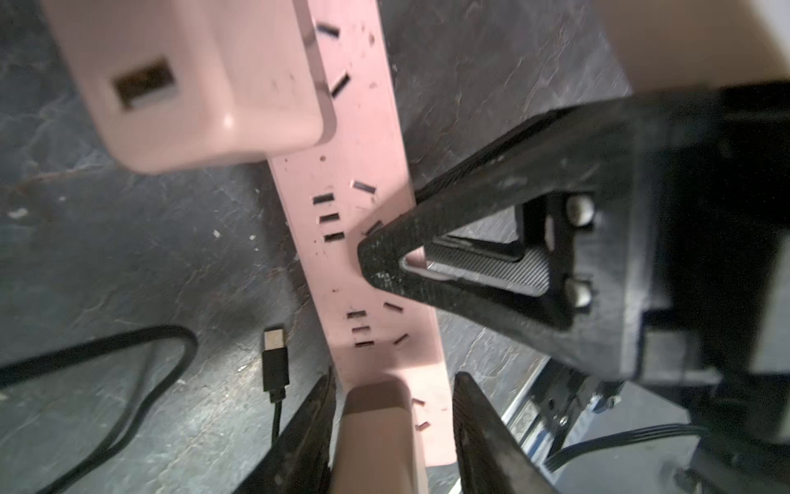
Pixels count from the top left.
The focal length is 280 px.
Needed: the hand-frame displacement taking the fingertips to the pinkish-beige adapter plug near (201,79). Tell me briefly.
It needs 3.1cm to the left, 8.9cm up and 1.2cm back.

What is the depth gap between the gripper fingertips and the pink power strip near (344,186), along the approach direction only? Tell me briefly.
2.3cm along the approach axis.

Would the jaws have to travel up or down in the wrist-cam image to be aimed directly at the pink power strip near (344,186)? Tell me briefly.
Up, in the image.

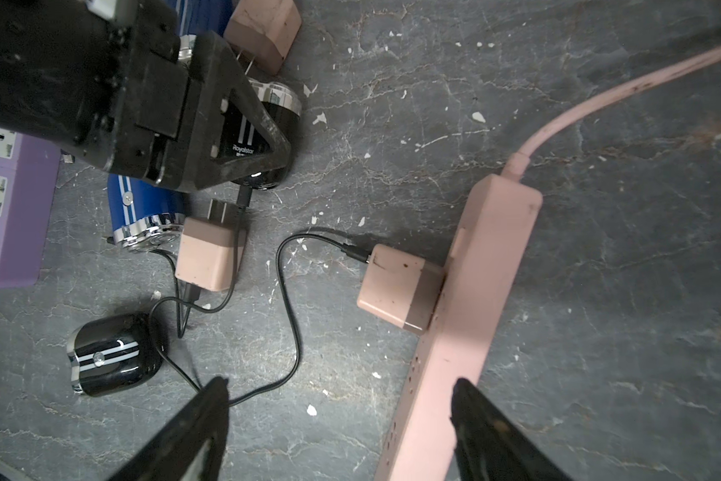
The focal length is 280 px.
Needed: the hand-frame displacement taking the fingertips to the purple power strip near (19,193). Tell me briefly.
It needs 29.2cm to the left, 0.1cm up and 17.4cm forward.

